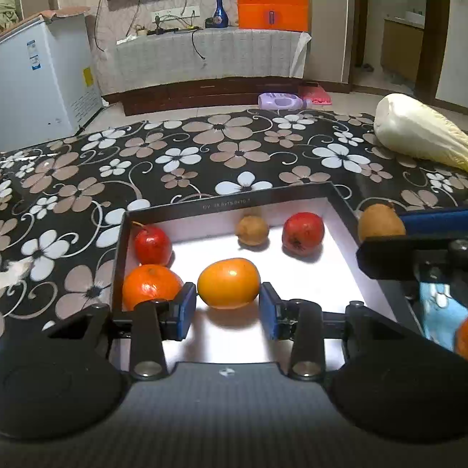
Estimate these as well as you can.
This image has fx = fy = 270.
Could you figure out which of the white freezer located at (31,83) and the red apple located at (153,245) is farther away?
white freezer
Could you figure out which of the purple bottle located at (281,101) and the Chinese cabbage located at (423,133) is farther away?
purple bottle
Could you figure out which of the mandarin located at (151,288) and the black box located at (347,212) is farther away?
black box
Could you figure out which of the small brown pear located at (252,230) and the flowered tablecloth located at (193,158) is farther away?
flowered tablecloth
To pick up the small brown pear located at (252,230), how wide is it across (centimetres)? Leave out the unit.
2.6
